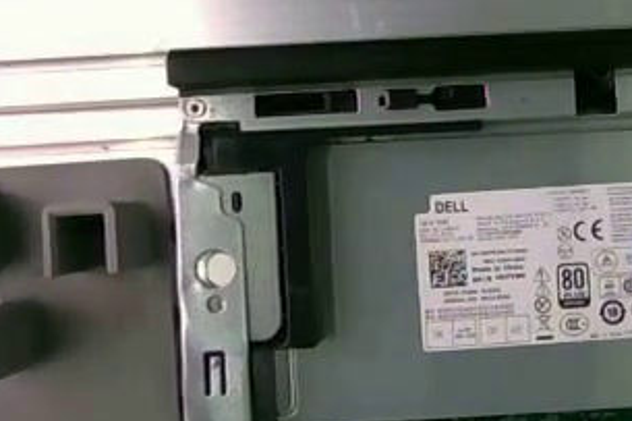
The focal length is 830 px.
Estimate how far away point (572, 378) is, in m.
0.224
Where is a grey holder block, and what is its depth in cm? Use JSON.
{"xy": [104, 237], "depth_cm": 36.6}
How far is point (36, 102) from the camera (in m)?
0.380
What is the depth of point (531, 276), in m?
0.224
